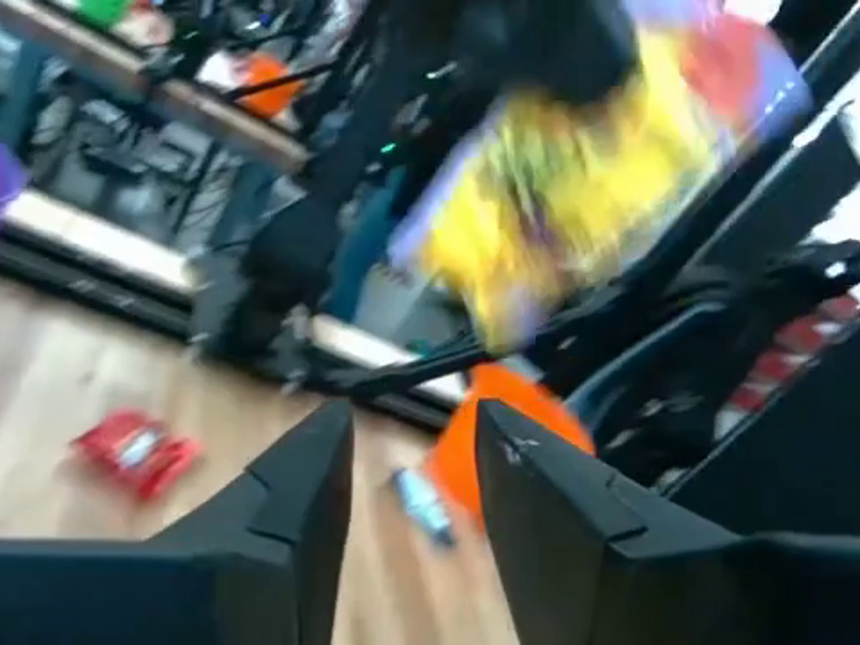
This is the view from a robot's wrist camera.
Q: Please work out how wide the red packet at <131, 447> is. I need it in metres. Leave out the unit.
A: 0.070
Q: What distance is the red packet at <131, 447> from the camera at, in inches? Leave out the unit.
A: 16.9
